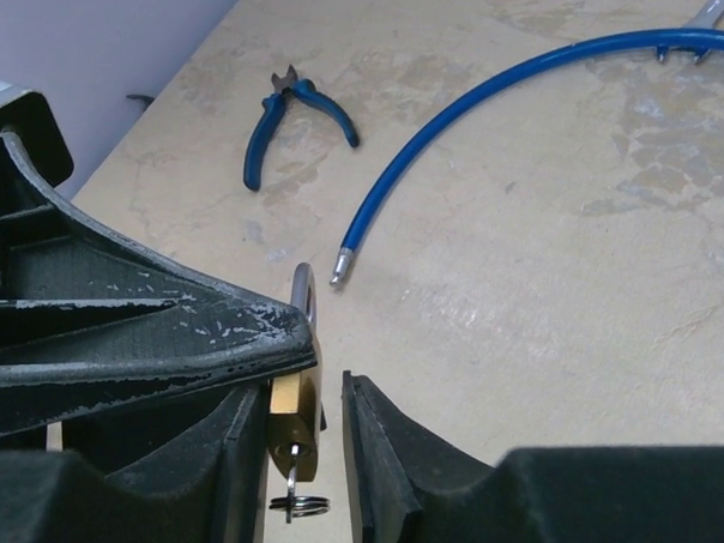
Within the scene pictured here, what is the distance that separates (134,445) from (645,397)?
0.267 m

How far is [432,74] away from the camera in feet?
1.583

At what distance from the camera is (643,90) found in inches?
15.60

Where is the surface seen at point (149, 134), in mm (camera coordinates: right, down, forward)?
(-255, -164, 605)

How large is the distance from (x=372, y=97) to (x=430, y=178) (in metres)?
0.124

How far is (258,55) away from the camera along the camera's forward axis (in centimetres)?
60.5

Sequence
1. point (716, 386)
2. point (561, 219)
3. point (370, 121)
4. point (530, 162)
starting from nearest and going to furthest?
point (716, 386)
point (561, 219)
point (530, 162)
point (370, 121)

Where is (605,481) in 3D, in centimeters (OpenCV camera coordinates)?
(1.6, 1.4, 3.5)

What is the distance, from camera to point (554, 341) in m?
0.326

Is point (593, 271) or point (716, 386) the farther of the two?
point (593, 271)

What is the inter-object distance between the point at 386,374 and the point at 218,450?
275 millimetres

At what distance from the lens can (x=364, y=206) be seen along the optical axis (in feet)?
1.369

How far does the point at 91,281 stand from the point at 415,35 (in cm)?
47.0

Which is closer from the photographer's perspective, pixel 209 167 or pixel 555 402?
pixel 555 402

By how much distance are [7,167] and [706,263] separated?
0.353m

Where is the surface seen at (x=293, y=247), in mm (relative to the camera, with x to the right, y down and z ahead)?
(-59, -20, 435)

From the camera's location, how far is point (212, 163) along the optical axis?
53.2 centimetres

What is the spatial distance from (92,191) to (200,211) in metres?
0.185

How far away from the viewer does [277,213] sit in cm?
46.1

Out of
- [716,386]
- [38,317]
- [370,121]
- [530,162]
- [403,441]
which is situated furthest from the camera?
[370,121]

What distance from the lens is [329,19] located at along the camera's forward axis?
0.589 meters

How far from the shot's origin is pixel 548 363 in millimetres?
320

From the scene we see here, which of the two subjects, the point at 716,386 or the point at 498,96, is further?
the point at 498,96
